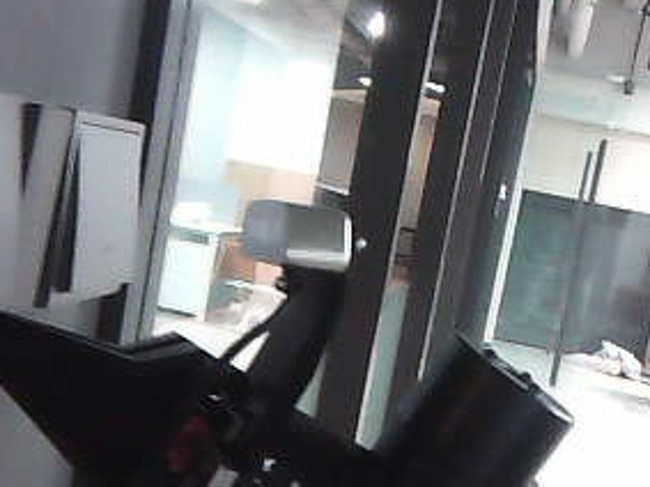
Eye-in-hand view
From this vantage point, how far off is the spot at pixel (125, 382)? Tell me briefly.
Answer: The depth of the spot at pixel (125, 382) is 37.6cm.
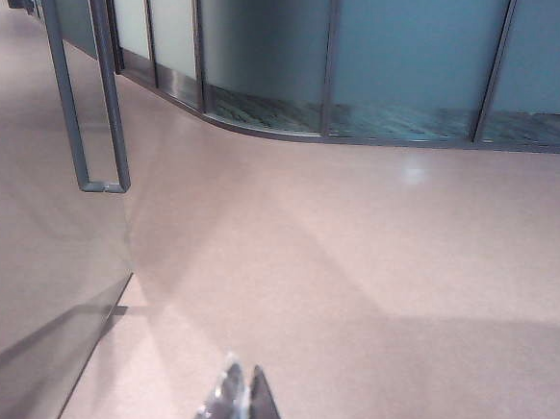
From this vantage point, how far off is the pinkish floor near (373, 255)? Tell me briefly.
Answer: The depth of the pinkish floor near (373, 255) is 170.1cm.
